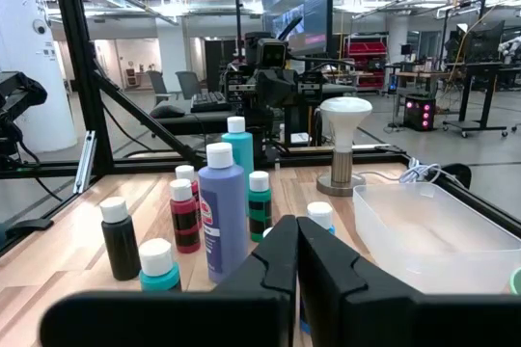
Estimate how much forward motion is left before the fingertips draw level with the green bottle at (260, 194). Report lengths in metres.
approximately 0.299 m
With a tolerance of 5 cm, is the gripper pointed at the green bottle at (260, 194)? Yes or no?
no
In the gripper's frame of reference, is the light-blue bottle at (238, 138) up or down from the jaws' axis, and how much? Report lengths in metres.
down: 0.060 m
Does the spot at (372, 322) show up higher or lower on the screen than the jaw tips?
lower
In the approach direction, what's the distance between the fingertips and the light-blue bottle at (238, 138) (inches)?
approximately 14.8 in
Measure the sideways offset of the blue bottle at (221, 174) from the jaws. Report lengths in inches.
left: 2.4 in
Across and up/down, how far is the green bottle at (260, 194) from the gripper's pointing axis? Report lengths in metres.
left: 0.023 m, down: 0.119 m
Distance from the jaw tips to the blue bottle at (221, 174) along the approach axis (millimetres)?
approximately 209 mm
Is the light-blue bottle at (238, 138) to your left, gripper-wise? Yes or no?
yes
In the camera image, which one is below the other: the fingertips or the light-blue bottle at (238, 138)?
the fingertips
